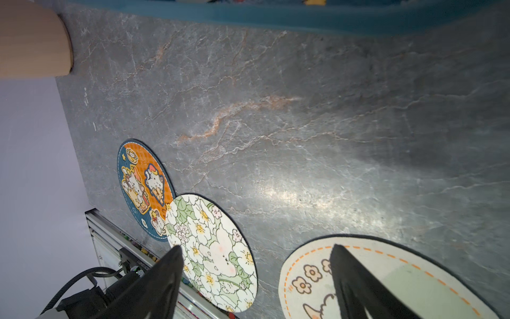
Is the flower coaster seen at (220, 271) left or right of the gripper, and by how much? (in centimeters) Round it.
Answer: The side-to-side move that centers the gripper on the flower coaster seen at (220, 271) is 5 centimeters to the left.
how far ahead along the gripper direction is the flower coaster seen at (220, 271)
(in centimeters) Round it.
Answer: Looking down the gripper's axis, the fingertips are behind the flower coaster seen at (220, 271) by 10 centimeters.
